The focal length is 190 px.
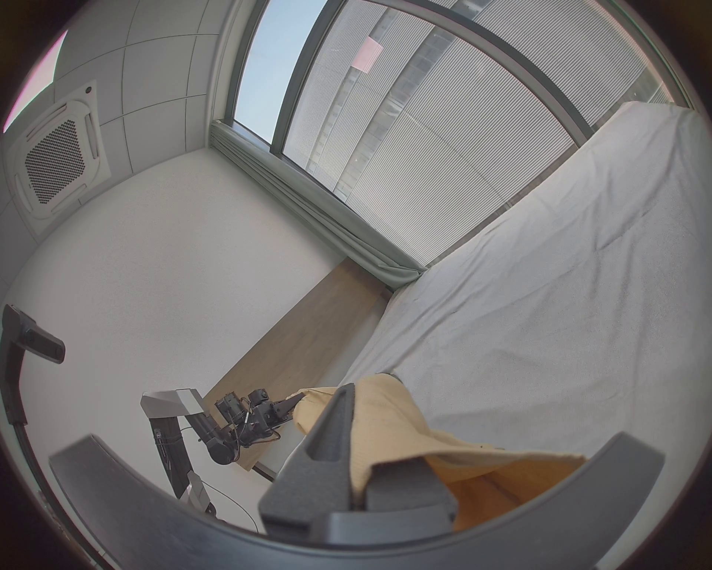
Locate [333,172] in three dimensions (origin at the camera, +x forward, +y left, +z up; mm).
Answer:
(1337, 167, 865)

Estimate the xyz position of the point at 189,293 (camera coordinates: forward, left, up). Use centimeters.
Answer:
(92.0, 98.4, -4.8)

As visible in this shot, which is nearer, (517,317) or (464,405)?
(464,405)

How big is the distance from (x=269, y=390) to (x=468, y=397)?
89.9cm

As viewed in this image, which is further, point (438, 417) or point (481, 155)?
point (481, 155)

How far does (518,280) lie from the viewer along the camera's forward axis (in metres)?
0.437

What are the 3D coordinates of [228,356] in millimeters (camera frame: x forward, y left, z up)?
(869, 673, -375)

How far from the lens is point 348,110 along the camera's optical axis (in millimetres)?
1003

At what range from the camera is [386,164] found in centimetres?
112.3

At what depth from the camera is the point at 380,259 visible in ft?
4.475

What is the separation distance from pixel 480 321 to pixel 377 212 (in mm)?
1097

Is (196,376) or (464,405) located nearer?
(464,405)

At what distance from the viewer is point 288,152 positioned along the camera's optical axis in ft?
4.631

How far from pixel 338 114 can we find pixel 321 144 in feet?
0.869

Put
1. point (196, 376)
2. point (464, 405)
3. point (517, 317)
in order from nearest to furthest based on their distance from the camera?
point (464, 405) → point (517, 317) → point (196, 376)

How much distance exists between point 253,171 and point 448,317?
185.4 cm

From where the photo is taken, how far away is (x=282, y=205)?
61.03 inches

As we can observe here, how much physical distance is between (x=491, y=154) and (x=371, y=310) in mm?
1255

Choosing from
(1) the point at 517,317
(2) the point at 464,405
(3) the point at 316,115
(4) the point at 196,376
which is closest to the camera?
(2) the point at 464,405

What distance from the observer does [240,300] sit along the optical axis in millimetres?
1048

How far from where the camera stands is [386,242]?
4.289ft

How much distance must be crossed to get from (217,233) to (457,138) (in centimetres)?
165.9

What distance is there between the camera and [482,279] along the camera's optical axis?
612mm
